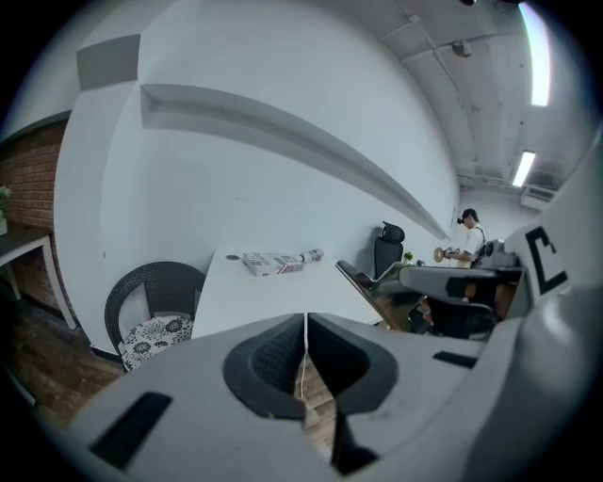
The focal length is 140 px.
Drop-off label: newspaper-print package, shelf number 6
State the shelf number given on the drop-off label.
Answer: Shelf number 6
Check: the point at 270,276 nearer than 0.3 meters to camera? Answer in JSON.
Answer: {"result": false}
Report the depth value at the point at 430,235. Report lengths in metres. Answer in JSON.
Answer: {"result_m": 2.120}
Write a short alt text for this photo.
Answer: Fisheye gripper view of an office room
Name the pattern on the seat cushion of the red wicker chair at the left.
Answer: The wicker chair is black rather than red, and its cushion has a black-and-white floral pattern.
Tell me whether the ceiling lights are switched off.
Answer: No, the ceiling lights are glowing.
